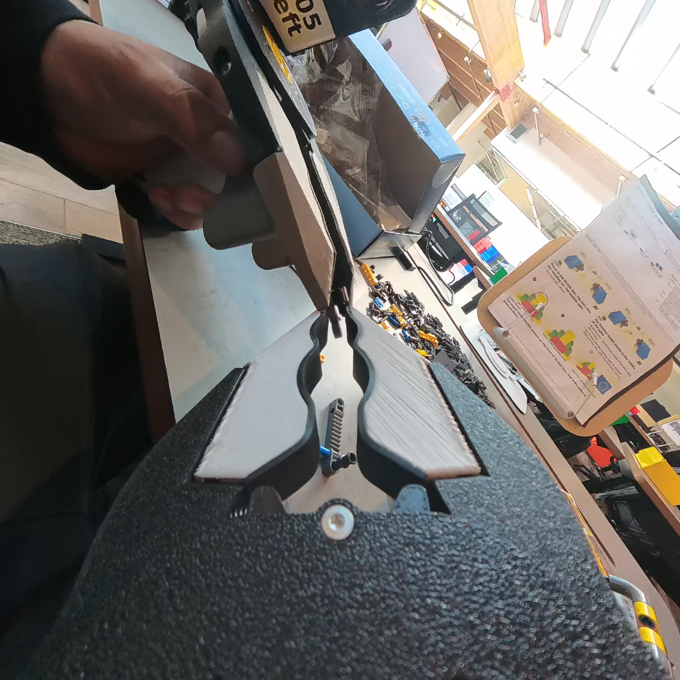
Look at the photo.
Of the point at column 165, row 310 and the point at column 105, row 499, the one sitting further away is the point at column 105, row 499.
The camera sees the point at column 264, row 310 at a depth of 22.2 cm.
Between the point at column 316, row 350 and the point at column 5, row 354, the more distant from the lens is the point at column 5, row 354.
